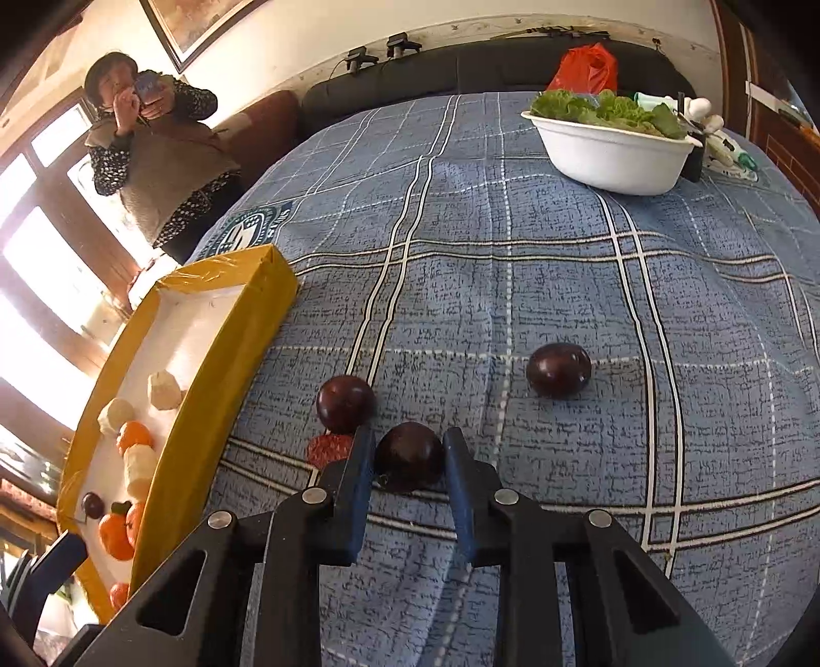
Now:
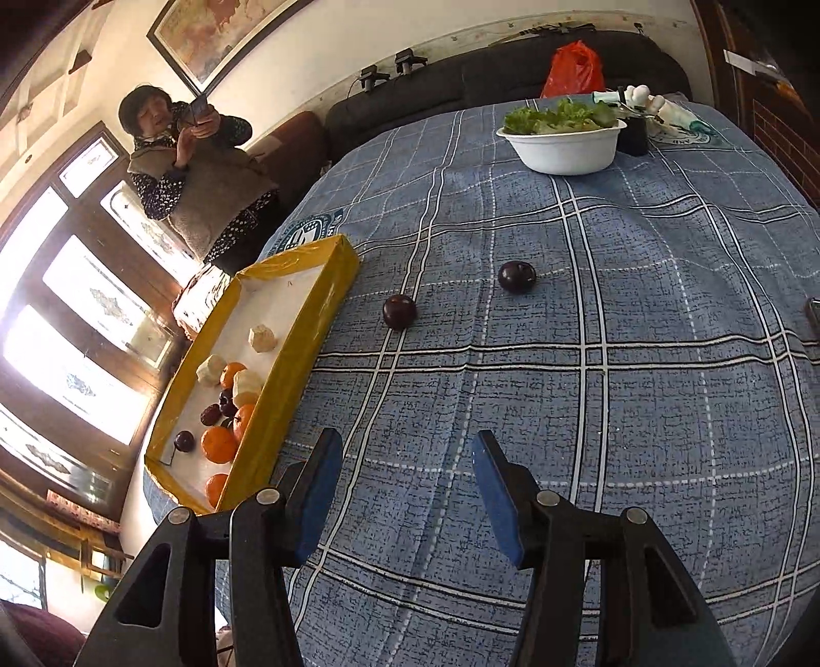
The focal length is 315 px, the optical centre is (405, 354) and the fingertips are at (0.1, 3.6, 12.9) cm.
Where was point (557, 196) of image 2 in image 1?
[609, 222]
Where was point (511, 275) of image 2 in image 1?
[554, 371]
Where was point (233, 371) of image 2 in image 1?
[130, 439]
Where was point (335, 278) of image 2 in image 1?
[257, 314]
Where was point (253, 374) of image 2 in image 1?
[150, 451]
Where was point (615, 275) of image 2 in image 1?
[697, 377]
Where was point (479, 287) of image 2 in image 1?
[487, 372]
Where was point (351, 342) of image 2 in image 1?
[272, 432]
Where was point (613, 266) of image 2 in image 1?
[693, 358]
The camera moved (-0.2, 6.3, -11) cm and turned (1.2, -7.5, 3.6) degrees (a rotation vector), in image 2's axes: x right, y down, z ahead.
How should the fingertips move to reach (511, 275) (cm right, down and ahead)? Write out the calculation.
In image 1: (554, 371)
Lens distortion: small
With the camera's turn undone = (554, 371) rotated by (-1.2, 7.5, -3.6) degrees = (609, 368)
Disparity in x = 609 − 511 = 98 px
Pixels from centre = 609 − 405 = 204 px
Depth = (focal length × move right − pixels from centre × move ahead) ÷ disparity = (315 × (-0.2) − 204 × (-11)) ÷ 98 = (-63 − (-2244)) ÷ 98 = 2181 ÷ 98 = 22.3 cm
Right of the camera ≈ 8.0 cm
Down from the camera ≈ -5.9 cm
Offset = (right, down, depth) − fingertips = (8.0, -5.9, 22.3) − (0.1, 3.6, 12.9) = (7.9, -9.5, 9.4) cm
Between the fingers? no
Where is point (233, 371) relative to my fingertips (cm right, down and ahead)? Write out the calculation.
In image 1: (130, 439)
Lens distortion: too large to triangulate
Depth by eye ≈ 30.3 cm
Right of the camera ≈ -18.5 cm
Down from the camera ≈ 1.9 cm
Offset = (right, down, depth) − fingertips = (-18.5, 1.9, 30.3) − (0.1, 3.6, 12.9) = (-18.6, -1.7, 17.4) cm
Between the fingers? no
